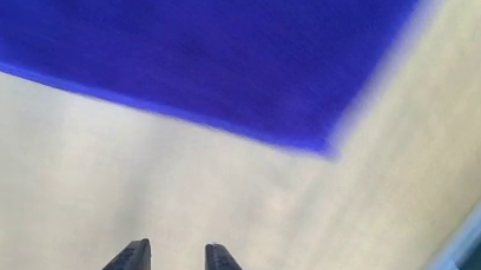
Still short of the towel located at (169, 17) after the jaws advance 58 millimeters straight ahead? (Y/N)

Y

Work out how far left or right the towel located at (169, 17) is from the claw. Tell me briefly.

Probably 4 millimeters left.

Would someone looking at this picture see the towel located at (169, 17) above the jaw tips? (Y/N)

Y.

